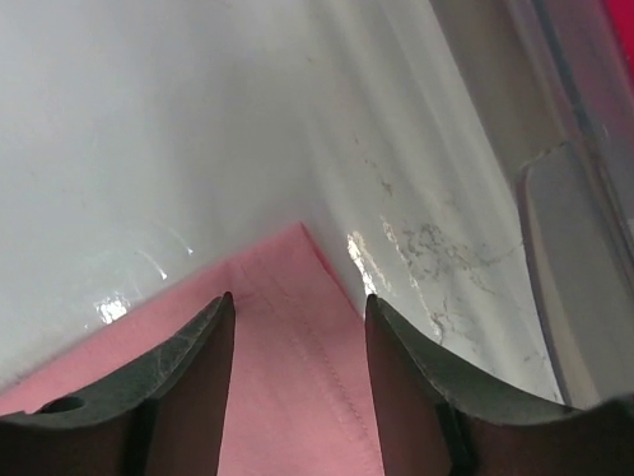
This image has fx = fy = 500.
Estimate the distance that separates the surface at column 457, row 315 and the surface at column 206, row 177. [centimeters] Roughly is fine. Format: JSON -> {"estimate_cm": 9}
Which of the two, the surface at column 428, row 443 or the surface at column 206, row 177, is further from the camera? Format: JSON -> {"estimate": "surface at column 206, row 177"}
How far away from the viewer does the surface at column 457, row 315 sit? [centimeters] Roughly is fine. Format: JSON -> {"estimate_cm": 17}
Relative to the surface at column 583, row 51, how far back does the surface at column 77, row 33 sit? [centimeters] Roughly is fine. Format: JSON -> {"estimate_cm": 7}
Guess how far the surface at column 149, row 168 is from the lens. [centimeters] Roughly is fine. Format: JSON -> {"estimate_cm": 15}
